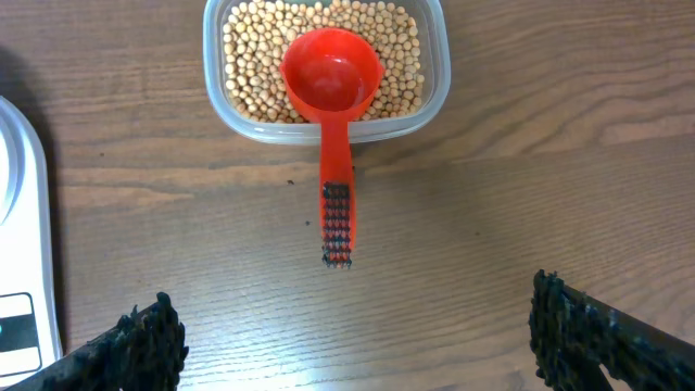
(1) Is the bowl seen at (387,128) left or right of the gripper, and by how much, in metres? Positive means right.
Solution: 0.027
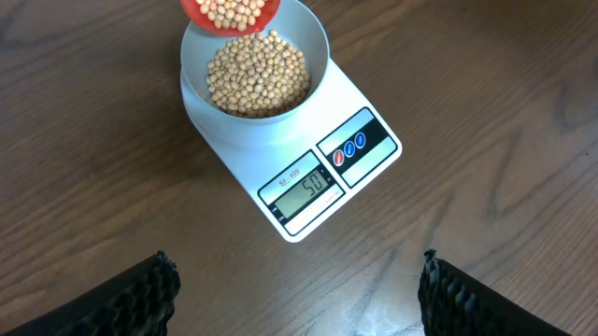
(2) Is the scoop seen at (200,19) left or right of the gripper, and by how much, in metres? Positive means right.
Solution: -0.075
